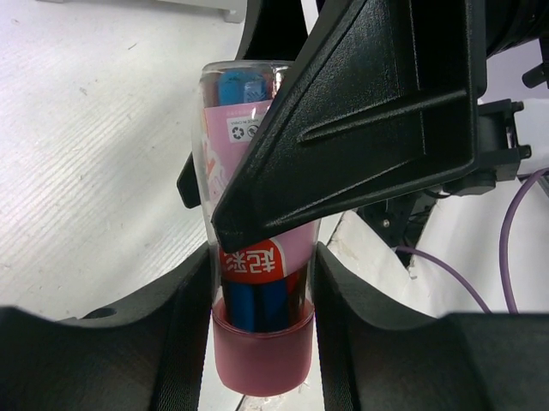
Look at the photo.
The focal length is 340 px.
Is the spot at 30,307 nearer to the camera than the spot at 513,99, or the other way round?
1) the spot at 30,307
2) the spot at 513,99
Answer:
1) the spot at 30,307
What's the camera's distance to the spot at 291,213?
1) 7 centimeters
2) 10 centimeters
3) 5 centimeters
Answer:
2) 10 centimeters
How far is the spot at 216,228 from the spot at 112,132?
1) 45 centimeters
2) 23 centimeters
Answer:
2) 23 centimeters
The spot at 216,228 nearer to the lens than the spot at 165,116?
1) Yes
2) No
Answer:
1) Yes
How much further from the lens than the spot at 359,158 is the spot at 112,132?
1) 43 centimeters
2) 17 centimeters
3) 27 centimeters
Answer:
2) 17 centimeters
